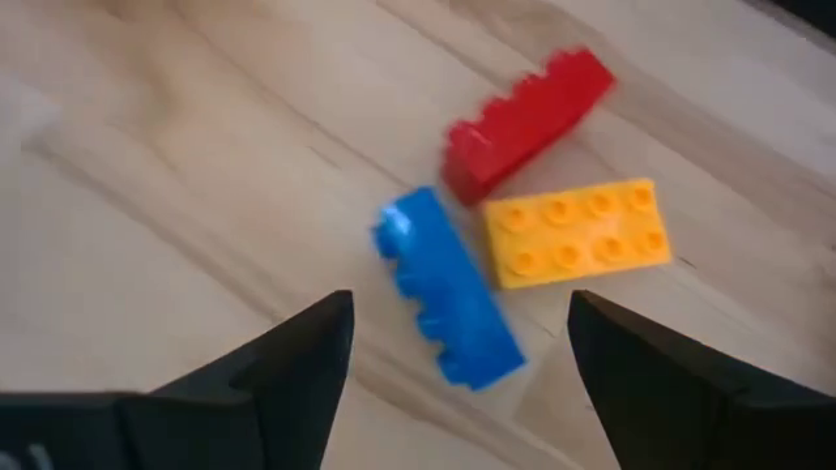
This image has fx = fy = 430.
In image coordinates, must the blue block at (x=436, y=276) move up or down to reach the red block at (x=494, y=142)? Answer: Up
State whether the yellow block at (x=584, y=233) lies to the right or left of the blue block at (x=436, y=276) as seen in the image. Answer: Right
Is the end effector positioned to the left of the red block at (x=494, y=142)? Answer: Yes
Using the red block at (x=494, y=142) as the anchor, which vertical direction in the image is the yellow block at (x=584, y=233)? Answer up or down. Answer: Down
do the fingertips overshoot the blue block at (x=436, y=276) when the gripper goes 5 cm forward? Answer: Yes
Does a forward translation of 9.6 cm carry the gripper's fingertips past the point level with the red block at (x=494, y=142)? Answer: Yes
